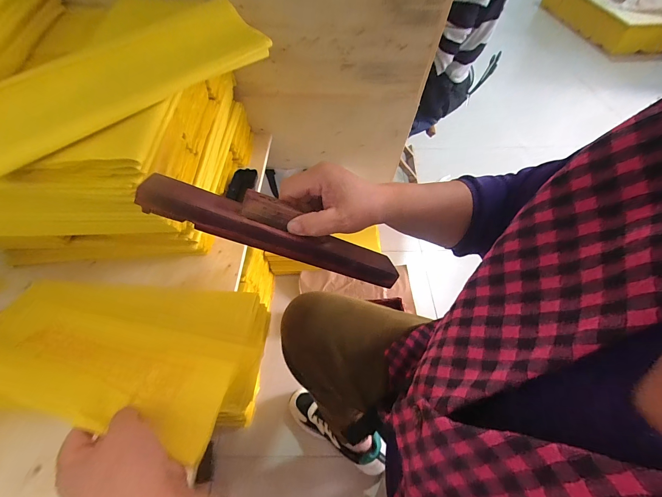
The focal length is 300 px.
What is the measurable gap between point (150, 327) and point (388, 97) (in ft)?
2.187

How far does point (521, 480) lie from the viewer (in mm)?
164

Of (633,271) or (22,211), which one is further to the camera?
(22,211)

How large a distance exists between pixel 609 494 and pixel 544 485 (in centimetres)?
3.1

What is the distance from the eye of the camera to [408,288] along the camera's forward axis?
3.185 feet

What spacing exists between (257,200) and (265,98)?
0.544m

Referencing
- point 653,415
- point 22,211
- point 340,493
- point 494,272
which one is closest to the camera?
point 653,415

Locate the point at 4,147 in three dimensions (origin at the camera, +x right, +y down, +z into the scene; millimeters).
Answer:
(-362, -111, 335)

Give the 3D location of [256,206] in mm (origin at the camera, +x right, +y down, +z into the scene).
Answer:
(-67, -38, 273)

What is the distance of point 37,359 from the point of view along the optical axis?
13.73 inches

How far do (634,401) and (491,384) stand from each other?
6.4cm

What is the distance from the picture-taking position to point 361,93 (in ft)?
2.295

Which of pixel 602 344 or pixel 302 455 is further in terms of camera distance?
pixel 302 455

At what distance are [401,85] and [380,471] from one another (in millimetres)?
863

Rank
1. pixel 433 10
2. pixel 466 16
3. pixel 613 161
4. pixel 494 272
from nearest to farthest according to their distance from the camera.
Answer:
1. pixel 613 161
2. pixel 494 272
3. pixel 433 10
4. pixel 466 16

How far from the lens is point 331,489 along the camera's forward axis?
68.1 cm

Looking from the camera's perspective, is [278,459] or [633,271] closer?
[633,271]

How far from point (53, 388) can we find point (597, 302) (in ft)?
1.533

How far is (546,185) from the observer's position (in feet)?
0.718

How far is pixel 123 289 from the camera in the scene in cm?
46.3

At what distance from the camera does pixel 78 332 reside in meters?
0.391

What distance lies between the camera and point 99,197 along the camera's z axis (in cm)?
35.5

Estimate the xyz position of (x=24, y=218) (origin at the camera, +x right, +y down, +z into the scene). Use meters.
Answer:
(-0.393, -0.039, 0.387)
